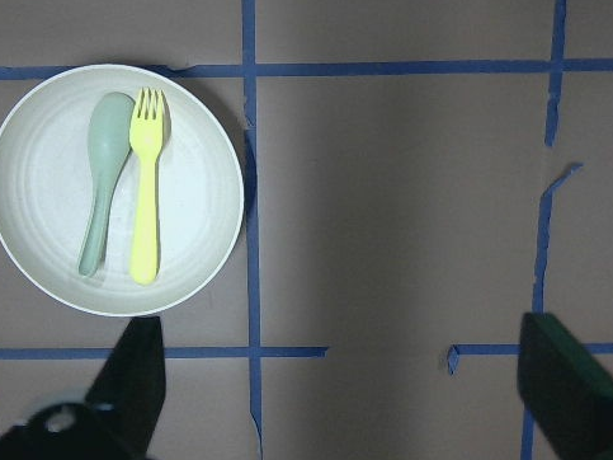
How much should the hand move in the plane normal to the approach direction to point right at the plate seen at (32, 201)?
left 23.6 cm, down 4.3 cm

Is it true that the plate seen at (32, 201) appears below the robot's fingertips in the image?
no

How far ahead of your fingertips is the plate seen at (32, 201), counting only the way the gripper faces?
32.0 cm

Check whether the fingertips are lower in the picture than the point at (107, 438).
no

